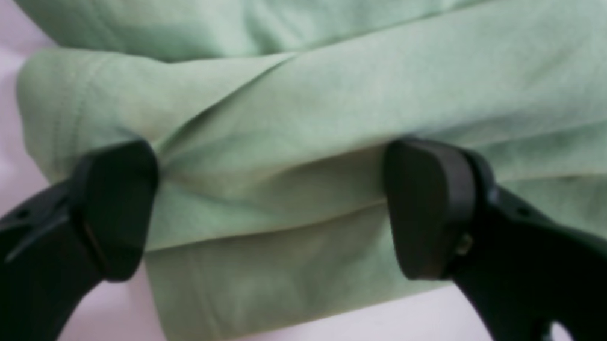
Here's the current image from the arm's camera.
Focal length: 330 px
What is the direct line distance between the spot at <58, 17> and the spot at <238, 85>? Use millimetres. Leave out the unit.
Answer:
65
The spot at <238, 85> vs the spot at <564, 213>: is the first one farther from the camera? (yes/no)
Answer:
no
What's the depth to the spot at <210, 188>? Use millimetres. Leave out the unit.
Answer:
98
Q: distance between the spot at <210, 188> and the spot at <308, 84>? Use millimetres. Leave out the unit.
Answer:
46
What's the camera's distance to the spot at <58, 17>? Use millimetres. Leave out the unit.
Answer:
102
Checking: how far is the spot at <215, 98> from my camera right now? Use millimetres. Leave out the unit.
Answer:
93
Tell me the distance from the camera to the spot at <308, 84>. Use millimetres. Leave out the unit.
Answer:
107
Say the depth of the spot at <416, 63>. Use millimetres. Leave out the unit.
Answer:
110
